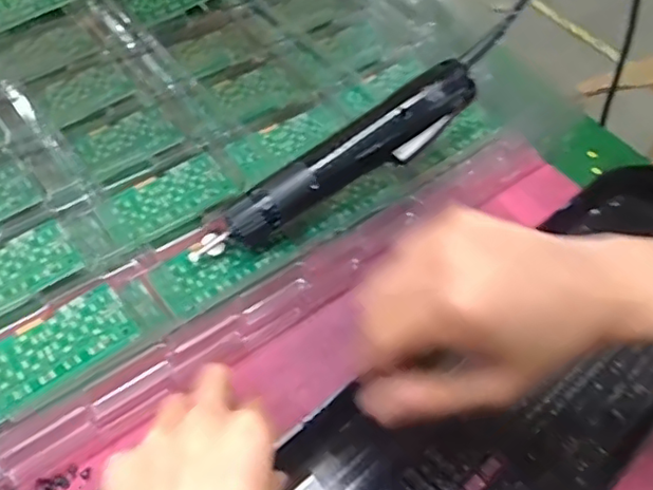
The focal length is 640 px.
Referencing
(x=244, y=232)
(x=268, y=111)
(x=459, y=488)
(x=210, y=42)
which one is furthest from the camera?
(x=210, y=42)

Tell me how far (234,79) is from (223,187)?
0.140 meters

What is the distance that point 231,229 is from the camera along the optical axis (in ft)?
1.359

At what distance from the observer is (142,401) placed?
1.254 ft

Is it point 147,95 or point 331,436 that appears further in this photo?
point 147,95

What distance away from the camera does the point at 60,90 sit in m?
0.529

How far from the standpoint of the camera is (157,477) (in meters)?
0.272

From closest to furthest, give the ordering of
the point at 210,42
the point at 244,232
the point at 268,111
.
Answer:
the point at 244,232
the point at 268,111
the point at 210,42

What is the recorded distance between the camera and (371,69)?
58.8 centimetres

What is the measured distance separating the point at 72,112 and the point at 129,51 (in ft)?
0.282

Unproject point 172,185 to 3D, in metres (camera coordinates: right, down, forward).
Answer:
(-0.114, -0.044, 0.473)

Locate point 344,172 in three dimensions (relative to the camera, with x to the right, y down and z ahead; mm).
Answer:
(12, -48, 426)

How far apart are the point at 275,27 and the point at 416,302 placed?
16.15 inches

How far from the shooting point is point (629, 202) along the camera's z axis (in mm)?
505

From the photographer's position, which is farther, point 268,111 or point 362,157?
point 268,111

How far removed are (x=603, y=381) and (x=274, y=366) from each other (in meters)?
0.218

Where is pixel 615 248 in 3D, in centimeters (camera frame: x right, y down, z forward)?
(13.9, 0.2, 30.6)

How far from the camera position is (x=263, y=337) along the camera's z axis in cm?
42.7

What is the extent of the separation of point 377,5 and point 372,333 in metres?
0.455

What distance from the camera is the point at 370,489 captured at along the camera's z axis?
366 millimetres

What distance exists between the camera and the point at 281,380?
0.411 m

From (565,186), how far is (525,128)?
7.8 centimetres

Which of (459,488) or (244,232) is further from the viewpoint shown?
(244,232)
